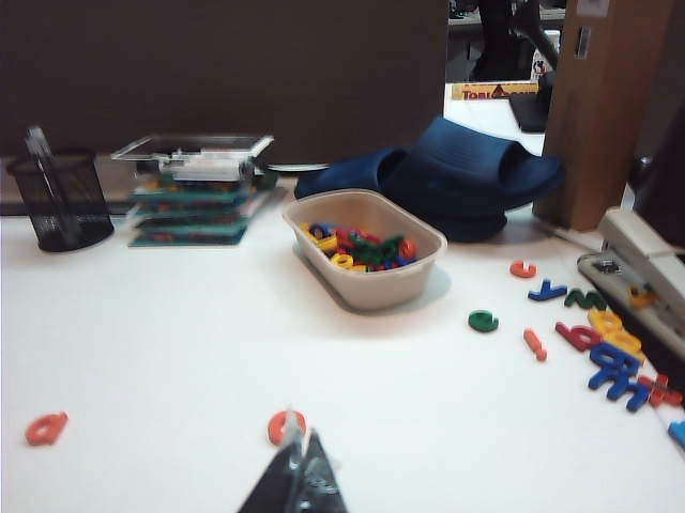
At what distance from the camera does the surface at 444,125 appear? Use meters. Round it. 0.53 m
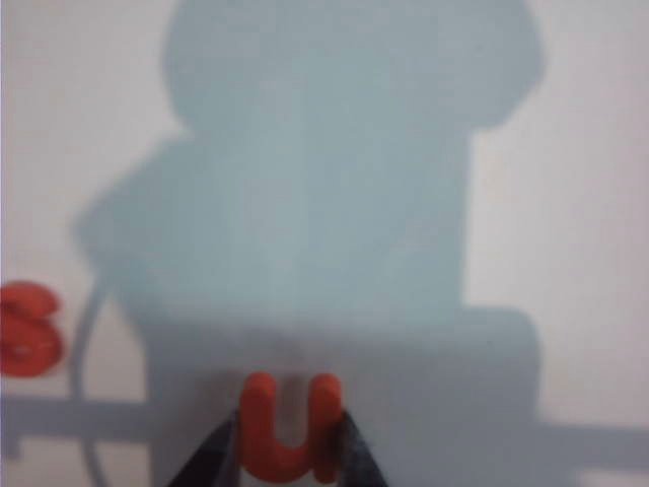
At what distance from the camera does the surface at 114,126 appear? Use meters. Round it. 0.11 m
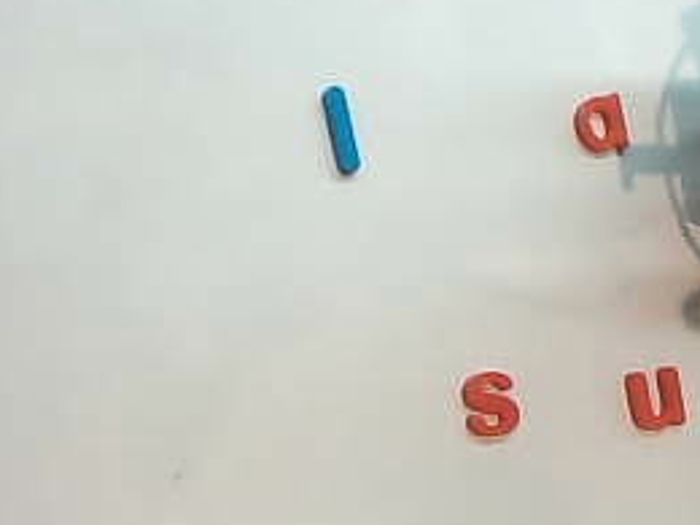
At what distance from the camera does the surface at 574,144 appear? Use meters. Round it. 0.48 m
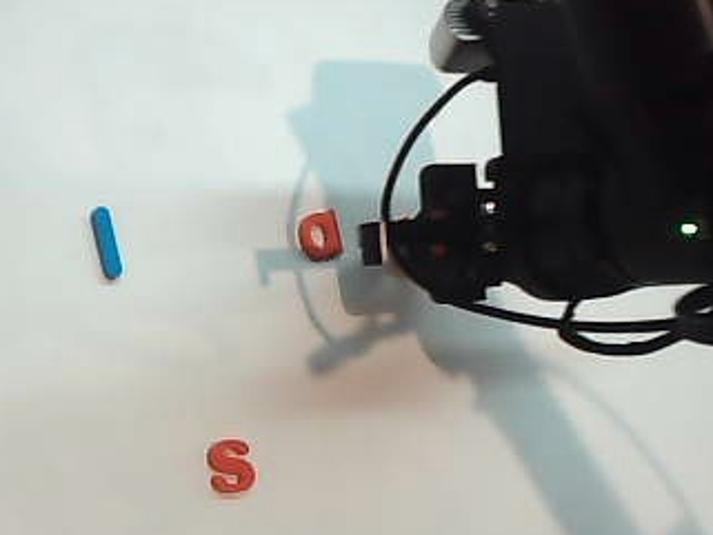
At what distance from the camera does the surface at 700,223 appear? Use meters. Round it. 0.33 m
